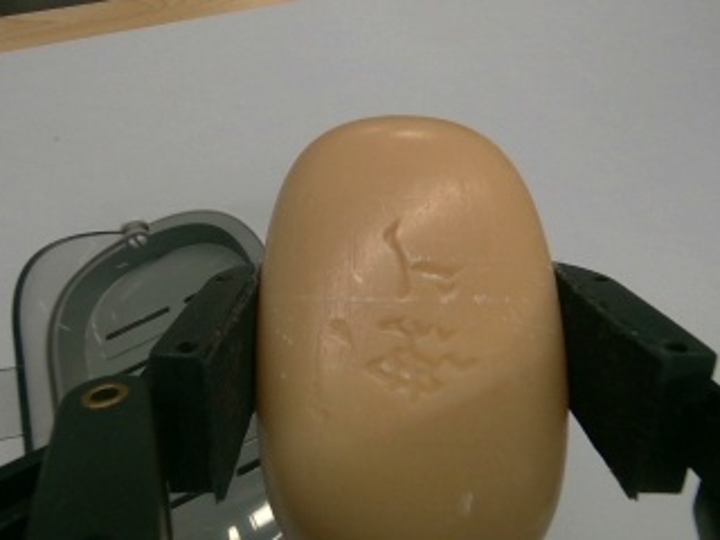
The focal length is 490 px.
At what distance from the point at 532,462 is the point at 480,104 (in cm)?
28.2

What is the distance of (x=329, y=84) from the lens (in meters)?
0.311

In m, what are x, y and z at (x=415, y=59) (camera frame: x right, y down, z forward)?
(0.038, -0.145, 0.337)

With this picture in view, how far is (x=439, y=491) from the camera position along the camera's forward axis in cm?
7.3

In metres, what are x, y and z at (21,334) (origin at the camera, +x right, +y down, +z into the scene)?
(-0.115, 0.022, 0.163)

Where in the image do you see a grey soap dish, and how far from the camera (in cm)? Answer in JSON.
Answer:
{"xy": [118, 307], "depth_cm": 18.1}

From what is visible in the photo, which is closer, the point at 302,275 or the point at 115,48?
the point at 302,275

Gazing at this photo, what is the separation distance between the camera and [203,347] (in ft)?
0.225

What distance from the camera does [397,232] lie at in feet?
0.272

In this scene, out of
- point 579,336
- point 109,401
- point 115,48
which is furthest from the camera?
point 115,48

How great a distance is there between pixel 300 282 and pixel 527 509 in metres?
0.051

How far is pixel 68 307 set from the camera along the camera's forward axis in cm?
17.2

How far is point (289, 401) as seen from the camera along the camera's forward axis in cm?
7.8

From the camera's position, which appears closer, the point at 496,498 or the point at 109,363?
the point at 496,498

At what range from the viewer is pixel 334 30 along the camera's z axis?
345 mm

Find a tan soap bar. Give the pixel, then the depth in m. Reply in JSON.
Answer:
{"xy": [412, 327], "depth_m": 0.078}

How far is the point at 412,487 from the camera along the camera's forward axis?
0.072 m

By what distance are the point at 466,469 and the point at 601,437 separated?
0.024 meters

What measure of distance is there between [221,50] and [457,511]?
0.324m
